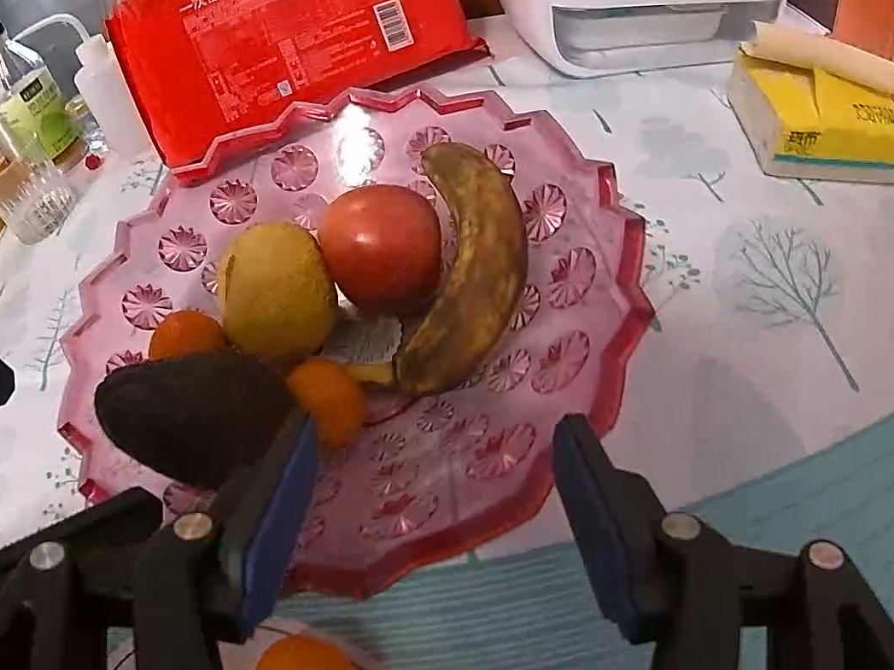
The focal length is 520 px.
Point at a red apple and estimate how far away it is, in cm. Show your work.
Pixel: (378, 234)
Edges: (379, 184), (379, 313)
Apparent size = 313 - 184 = 129 px
Actual size ≈ 6.1 cm
Distance = focal length * actual size / apparent size = 520 * 6.1 / 129 = 24.6 cm
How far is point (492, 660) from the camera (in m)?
0.165
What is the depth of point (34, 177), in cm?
37.0
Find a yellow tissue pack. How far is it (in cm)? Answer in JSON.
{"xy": [815, 122], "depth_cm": 25.8}
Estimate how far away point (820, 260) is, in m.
0.250
